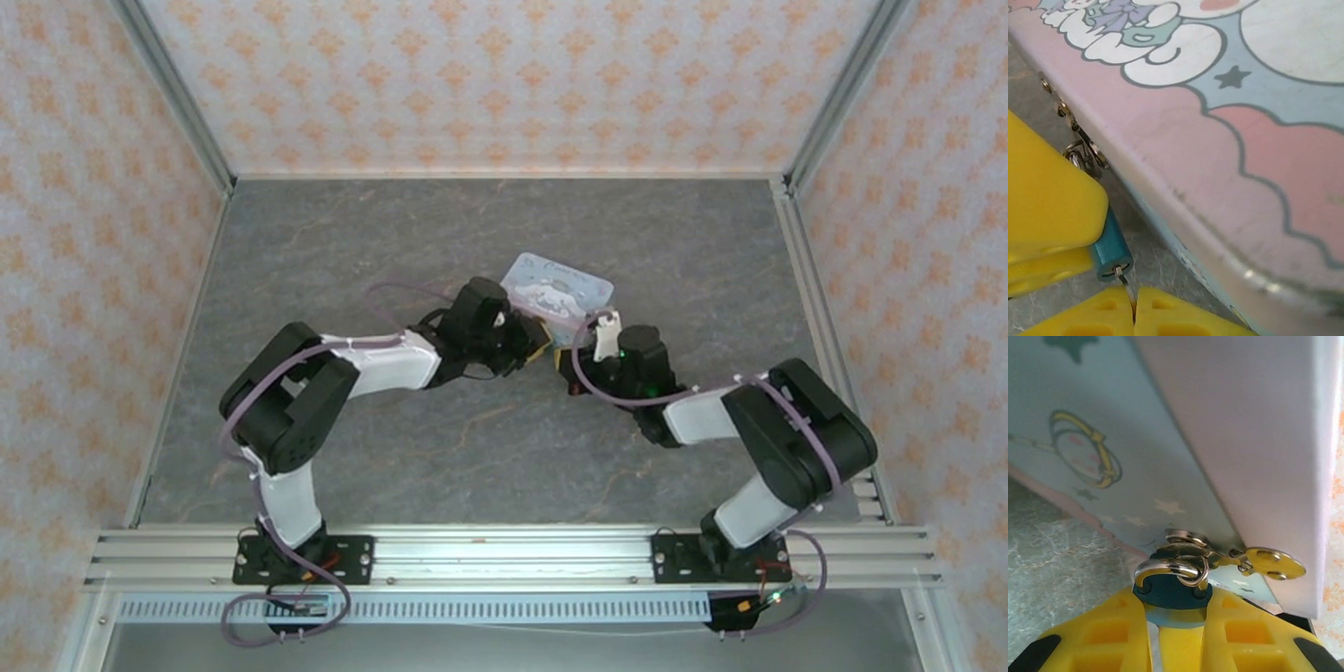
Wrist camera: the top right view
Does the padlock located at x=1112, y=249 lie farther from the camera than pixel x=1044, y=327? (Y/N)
Y
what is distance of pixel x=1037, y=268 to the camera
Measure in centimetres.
9.1
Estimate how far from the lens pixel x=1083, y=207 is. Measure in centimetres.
8.4
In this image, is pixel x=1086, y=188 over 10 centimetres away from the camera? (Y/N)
N
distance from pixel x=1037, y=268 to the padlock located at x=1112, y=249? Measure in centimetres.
2.4
